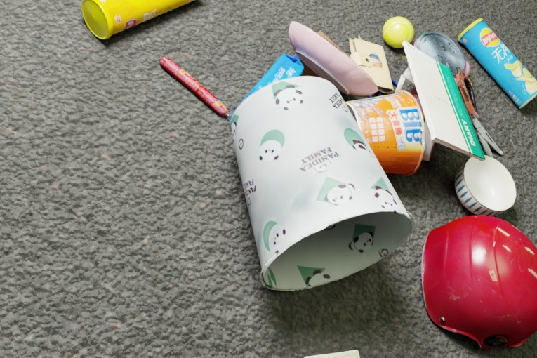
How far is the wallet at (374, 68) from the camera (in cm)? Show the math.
Edges: (348, 38), (394, 89)
Physical size ≈ 13.2 cm
Size in the image = √((394 - 348)² + (89 - 38)²) = 69 px
Focal length ≈ 640 px
Distance from the camera = focal length · physical size / size in the image = 640 · 13.2 / 69 = 122.4 cm
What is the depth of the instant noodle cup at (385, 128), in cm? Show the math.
Edges: (403, 91), (403, 175)
Physical size ≈ 14.5 cm
Size in the image = 175 - 91 = 84 px
Distance from the camera = focal length · physical size / size in the image = 640 · 14.5 / 84 = 110.5 cm
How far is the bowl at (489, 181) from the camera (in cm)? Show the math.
Edges: (454, 184), (515, 185)
Physical size ≈ 11.3 cm
Size in the image = √((515 - 454)² + (185 - 184)²) = 61 px
Distance from the camera = focal length · physical size / size in the image = 640 · 11.3 / 61 = 118.6 cm
